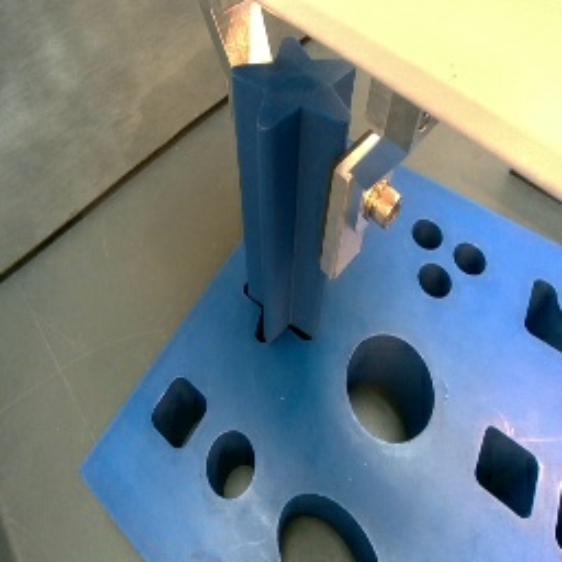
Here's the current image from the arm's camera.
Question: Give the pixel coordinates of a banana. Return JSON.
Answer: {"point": null}

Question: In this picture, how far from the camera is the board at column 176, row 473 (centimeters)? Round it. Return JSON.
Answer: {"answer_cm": 16}

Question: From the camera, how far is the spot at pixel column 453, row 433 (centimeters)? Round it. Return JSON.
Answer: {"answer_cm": 16}

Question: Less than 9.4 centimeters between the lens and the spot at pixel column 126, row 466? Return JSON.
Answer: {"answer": false}

